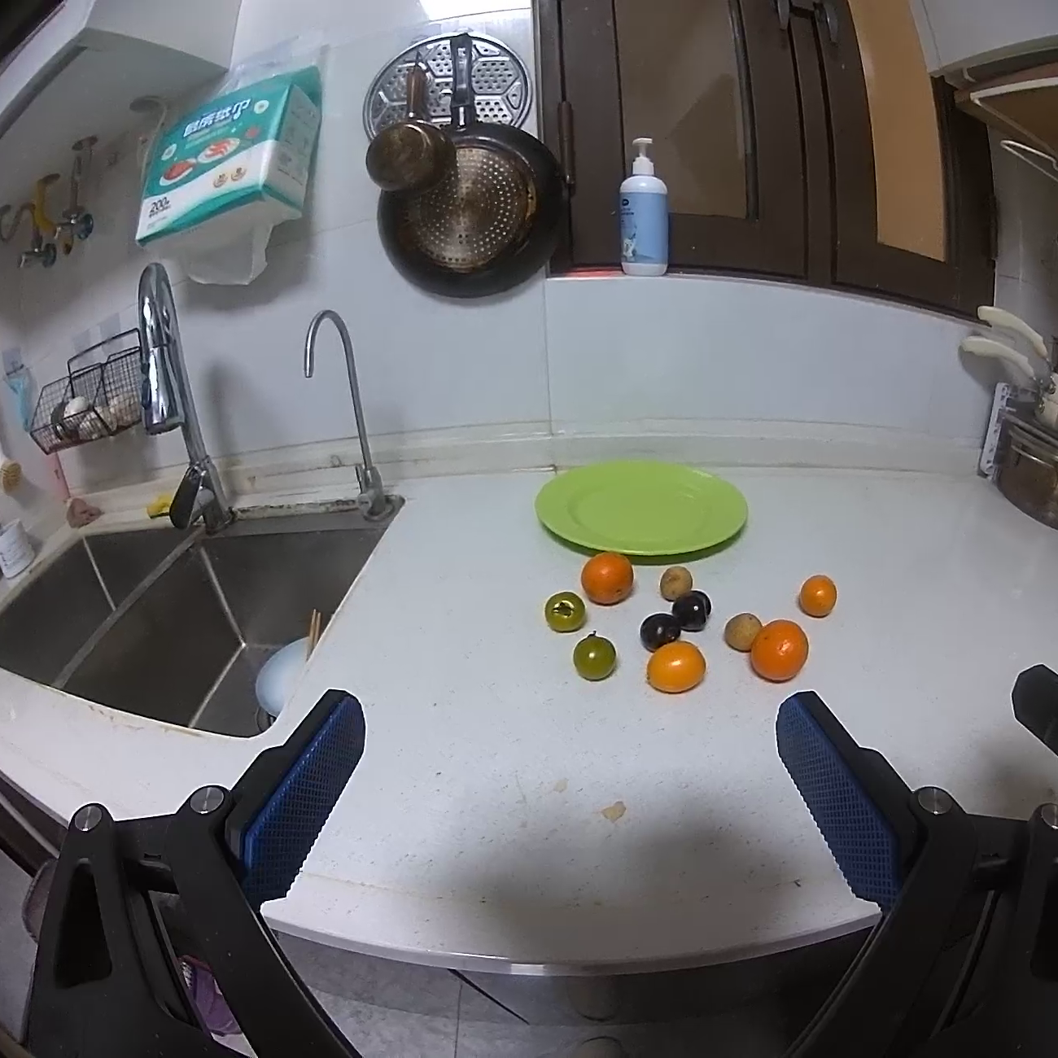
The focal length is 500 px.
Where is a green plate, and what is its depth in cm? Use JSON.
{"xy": [646, 509], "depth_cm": 52.7}
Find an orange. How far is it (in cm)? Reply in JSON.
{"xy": [781, 644], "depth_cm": 29.6}
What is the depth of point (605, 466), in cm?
59.3
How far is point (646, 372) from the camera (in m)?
0.60
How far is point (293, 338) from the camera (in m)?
0.56
